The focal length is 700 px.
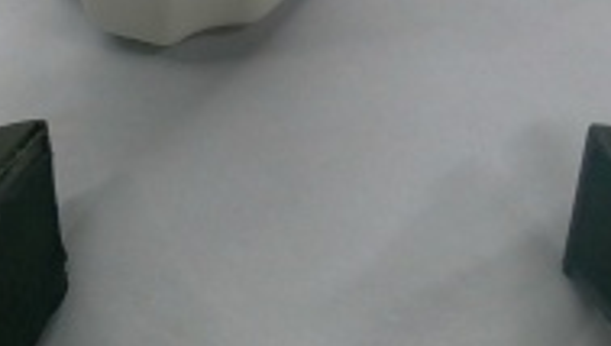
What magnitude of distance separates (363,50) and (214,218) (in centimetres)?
4.0

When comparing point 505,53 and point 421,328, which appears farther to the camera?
point 505,53

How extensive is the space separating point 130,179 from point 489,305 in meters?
0.058

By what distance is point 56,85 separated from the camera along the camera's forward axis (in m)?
0.116

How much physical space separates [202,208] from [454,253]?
39mm

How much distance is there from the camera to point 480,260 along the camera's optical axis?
0.108m

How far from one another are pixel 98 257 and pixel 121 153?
0.018m

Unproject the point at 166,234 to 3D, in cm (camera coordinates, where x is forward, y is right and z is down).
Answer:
(10.6, -2.1, 0.9)

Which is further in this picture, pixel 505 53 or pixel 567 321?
pixel 505 53

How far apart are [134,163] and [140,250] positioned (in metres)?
0.015

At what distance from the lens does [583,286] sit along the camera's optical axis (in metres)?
0.104

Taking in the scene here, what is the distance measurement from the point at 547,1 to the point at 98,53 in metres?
0.081

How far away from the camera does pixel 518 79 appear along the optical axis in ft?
0.402

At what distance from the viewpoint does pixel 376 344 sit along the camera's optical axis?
3.98 inches

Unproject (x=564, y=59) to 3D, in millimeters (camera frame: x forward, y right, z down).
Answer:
(125, 45, -20)

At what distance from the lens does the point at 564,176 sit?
0.377 ft

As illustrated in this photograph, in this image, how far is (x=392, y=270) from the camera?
4.17 inches

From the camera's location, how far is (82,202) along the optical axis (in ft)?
0.352

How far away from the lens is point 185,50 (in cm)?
12.1

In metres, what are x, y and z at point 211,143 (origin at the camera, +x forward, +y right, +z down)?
(0.113, -0.015, -0.005)
